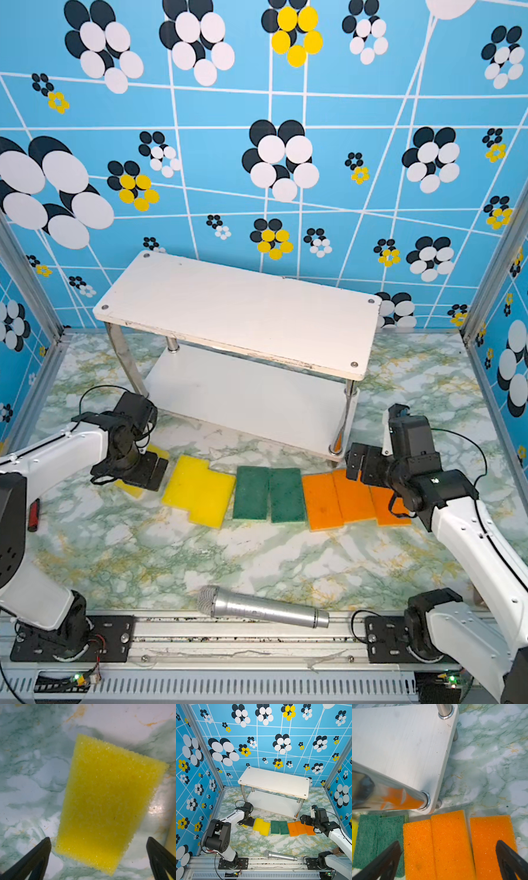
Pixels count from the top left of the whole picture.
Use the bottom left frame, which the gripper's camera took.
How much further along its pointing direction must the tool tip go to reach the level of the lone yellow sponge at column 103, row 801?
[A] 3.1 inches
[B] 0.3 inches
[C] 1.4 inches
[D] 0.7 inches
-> B
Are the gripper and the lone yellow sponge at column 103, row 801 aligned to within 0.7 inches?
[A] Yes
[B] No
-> B
